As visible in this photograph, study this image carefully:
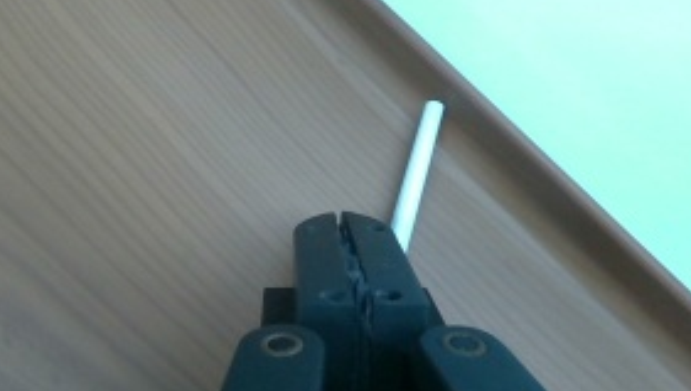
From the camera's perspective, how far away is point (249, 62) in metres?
0.12

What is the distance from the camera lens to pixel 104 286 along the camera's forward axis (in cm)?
10.7

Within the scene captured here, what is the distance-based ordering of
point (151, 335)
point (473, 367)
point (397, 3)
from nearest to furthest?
point (473, 367) < point (151, 335) < point (397, 3)

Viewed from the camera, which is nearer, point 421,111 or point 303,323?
point 303,323

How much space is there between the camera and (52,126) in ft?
0.37

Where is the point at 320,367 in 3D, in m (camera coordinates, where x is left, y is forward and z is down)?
(0.003, 0.065, 0.021)

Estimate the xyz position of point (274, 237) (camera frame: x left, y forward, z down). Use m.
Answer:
(0.015, 0.114, 0.009)

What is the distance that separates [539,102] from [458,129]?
2.4cm

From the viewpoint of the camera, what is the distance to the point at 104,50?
0.12 metres

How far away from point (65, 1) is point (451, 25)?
0.299 feet

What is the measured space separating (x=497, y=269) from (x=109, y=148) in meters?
0.09

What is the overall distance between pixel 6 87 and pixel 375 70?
8.3cm

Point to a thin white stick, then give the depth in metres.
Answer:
(416,165), 0.120 metres

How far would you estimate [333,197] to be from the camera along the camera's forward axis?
118mm

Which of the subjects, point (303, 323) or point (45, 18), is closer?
point (303, 323)

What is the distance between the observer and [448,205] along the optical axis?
121 mm

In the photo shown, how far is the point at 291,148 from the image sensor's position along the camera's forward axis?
119 mm

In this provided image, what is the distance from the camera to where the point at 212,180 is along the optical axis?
11.5cm
